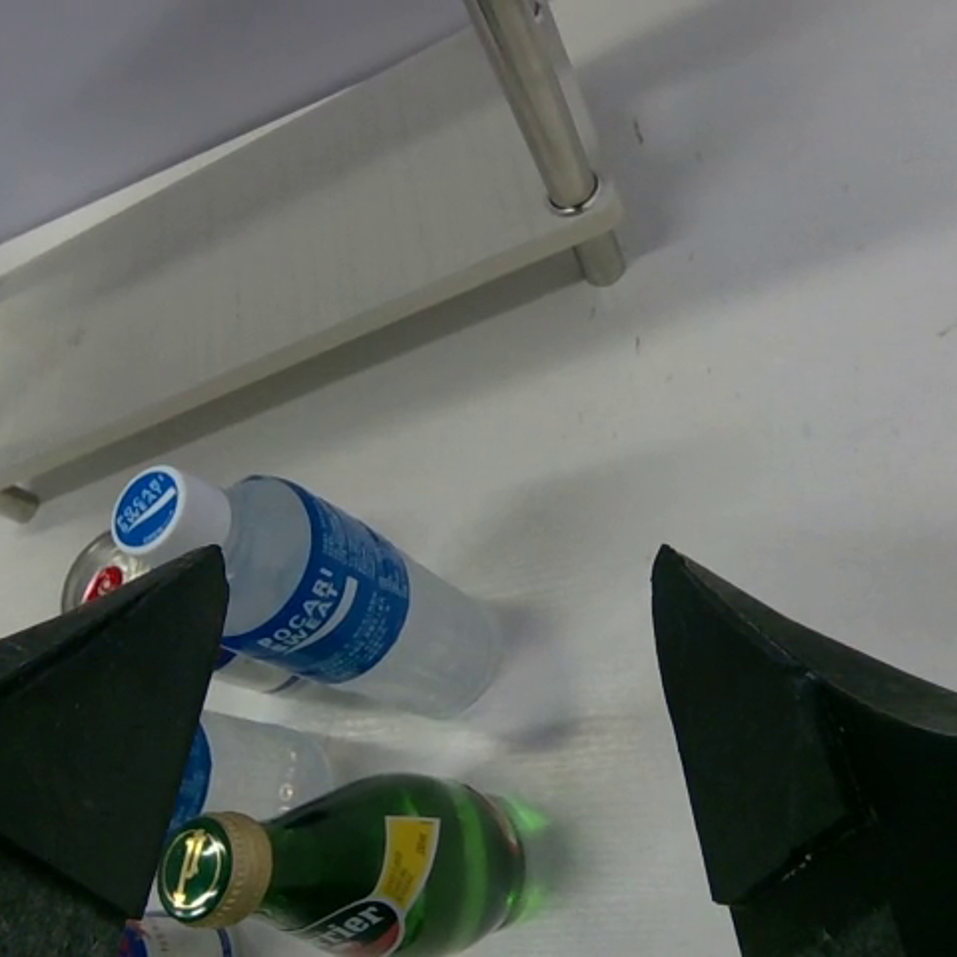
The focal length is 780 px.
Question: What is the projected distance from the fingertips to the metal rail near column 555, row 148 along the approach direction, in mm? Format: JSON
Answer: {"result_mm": 276}

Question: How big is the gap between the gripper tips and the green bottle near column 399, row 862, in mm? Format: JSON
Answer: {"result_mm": 150}

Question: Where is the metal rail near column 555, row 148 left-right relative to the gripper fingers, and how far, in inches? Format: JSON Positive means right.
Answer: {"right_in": 1.8}

